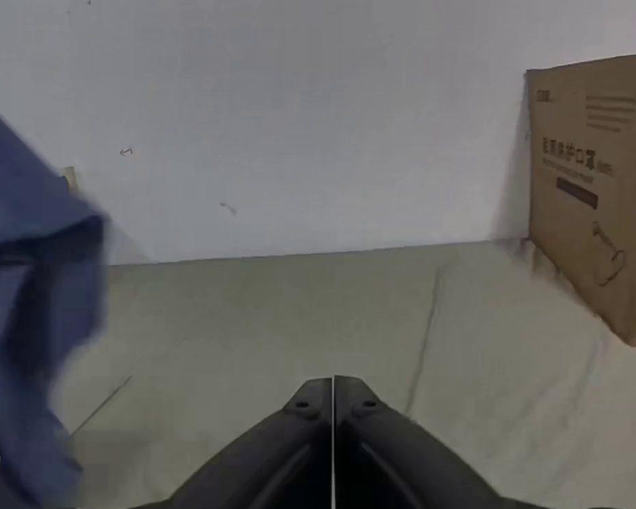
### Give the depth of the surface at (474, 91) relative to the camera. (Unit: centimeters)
97.9 centimeters

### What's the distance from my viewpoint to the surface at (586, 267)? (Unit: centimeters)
72.9 centimeters

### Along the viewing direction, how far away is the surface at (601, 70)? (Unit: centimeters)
55.3 centimeters

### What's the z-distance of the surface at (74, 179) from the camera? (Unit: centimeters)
123.5 centimeters

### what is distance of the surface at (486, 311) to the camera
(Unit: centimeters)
74.4 centimeters

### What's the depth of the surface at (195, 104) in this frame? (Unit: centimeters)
109.6 centimeters

